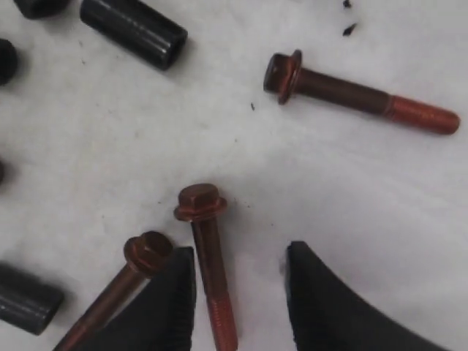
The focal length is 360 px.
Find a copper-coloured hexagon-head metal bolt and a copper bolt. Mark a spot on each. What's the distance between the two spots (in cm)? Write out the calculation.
Copper-coloured hexagon-head metal bolt: at (147, 252), depth ≈ 13.4 cm
Copper bolt: at (287, 78), depth ≈ 12.6 cm
Difference across the image ≈ 8.1 cm
Depth difference = 13.4 - 12.6 = 0.8 cm
Straight-line distance = √(difference across the image² + depth difference²) = √(8.1² + 0.8²) = 8.1 cm
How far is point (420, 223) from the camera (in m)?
0.14
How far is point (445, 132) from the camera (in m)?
0.13
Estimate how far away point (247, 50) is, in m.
0.13
